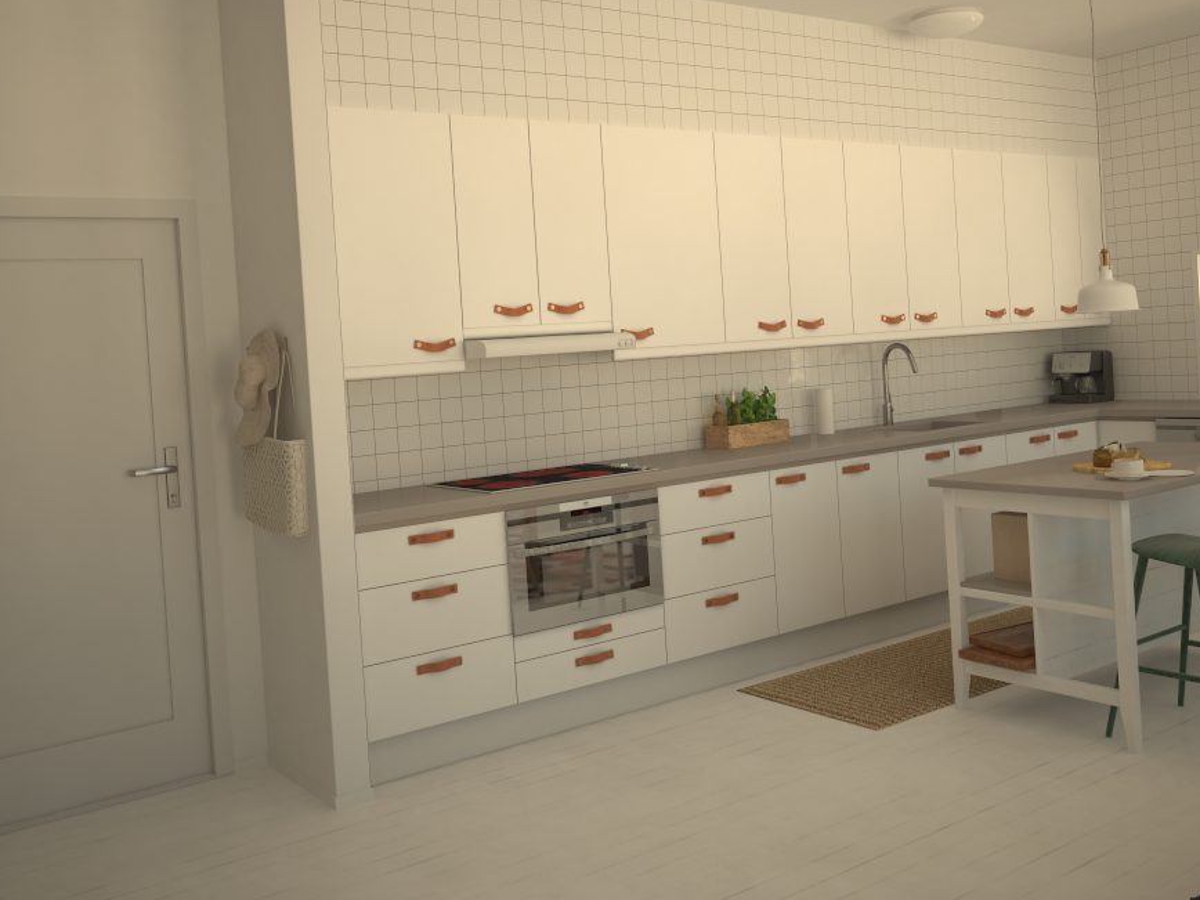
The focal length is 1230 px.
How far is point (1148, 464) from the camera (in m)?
4.476
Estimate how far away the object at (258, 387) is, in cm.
411.8
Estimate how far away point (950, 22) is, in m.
5.785
